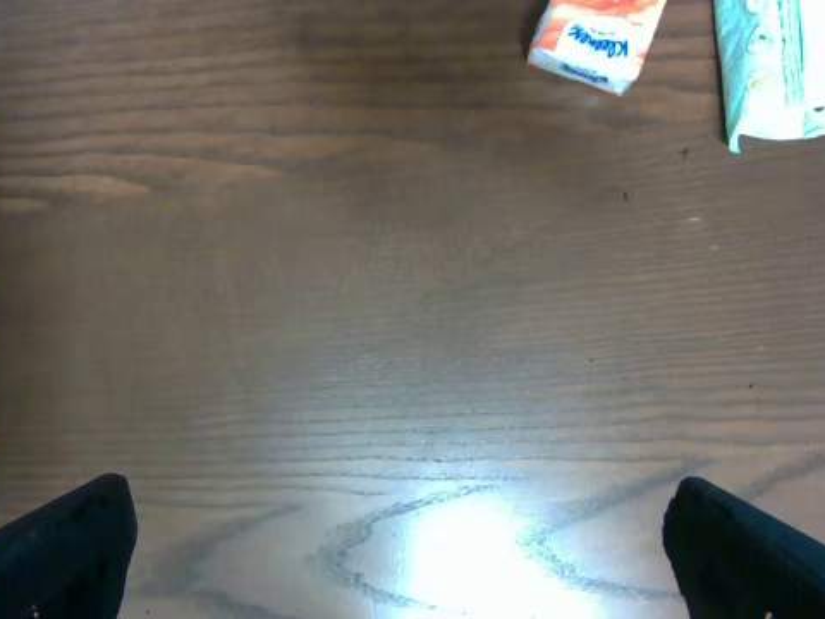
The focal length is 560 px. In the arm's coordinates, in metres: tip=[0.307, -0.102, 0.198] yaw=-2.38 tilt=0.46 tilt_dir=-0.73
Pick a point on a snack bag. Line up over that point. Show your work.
Snack bag: at (592, 40)
Spot straight below the gripper: (409, 373)
Error right in the picture ≈ 0.086 m
Error up in the picture ≈ 0.165 m
Picture right, in the arm's axes = (cos(yaw), sin(yaw)) = (cos(-2.38), sin(-2.38)) = (-0.724, -0.690)
Picture up, in the arm's axes = (-sin(yaw), cos(yaw)) = (0.690, -0.724)
Move = error right * picture right + error up * picture up = 0.086 * (-0.724, -0.690) + 0.165 * (0.690, -0.724) = (0.052, -0.179) m
Goal = tip + move = (0.307, -0.102) + (0.052, -0.179) = (0.359, -0.281) m
Distance to move = sqrt(0.052^2 + (-0.179)^2) = 0.186 m
Lined up already (within 0.02 m)? 0.186 >= 0.02, so no
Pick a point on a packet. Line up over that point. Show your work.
Packet: at (801, 85)
Spot straight below the gripper: (409, 373)
Error right in the picture ≈ 0.190 m
Error up in the picture ≈ 0.147 m
Picture right, in the arm's axes = (cos(yaw), sin(yaw)) = (cos(-2.38), sin(-2.38)) = (-0.724, -0.690)
Picture up, in the arm's axes = (-sin(yaw), cos(yaw)) = (0.690, -0.724)
Move = error right * picture right + error up * picture up = 0.190 * (-0.724, -0.690) + 0.147 * (0.690, -0.724) = (-0.036, -0.238) m
Goal = tip + move = (0.307, -0.102) + (-0.036, -0.238) = (0.271, -0.340) m
Distance to move = sqrt((-0.036)^2 + (-0.238)^2) = 0.241 m
Lined up already (within 0.02 m)? 0.241 >= 0.02, so no
